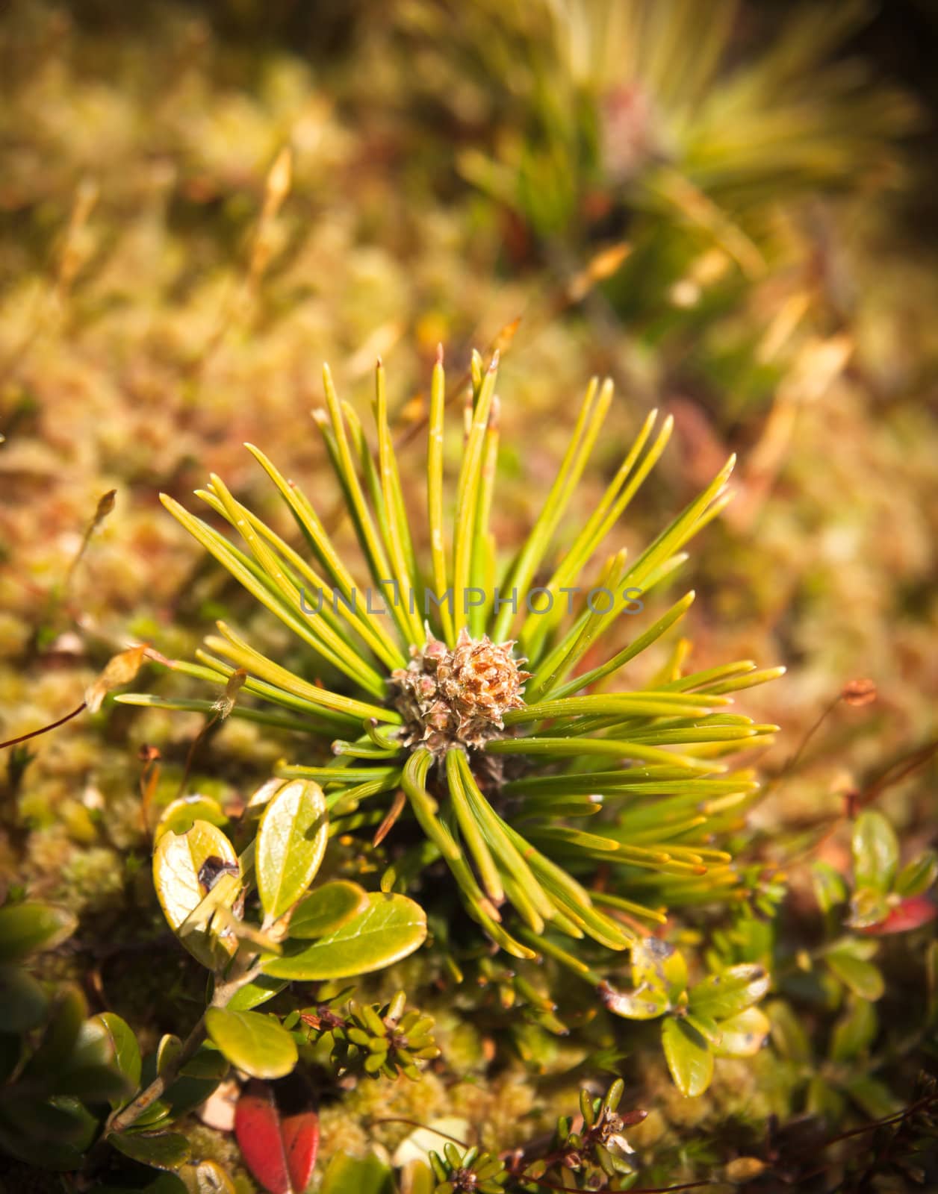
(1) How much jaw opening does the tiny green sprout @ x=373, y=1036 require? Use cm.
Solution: 0.9 centimeters
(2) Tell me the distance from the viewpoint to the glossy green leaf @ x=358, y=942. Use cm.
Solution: 11.0 centimeters
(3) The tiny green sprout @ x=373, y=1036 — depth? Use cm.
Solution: 11.7 centimeters
